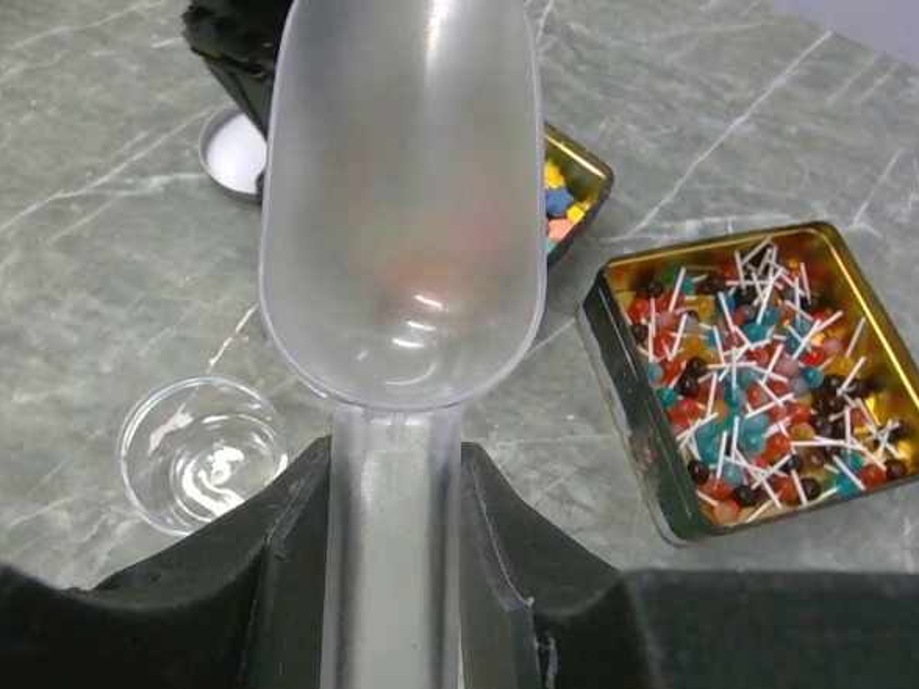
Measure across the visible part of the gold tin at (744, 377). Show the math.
True size ≈ 18.3 cm
Edges: (619, 426), (891, 322)
Size in the image = √((891 - 619)² + (426 - 322)²) = 291 px
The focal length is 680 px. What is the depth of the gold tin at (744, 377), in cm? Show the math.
Depth = focal length · true size / size in the image = 680 · 18.3 / 291 = 42.8 cm
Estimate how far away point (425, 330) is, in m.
0.139
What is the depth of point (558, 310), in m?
0.458
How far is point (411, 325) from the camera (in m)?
0.139
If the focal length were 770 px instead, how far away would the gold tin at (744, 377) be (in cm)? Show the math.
Depth = focal length · true size / size in the image = 770 · 18.3 / 291 = 48.4 cm
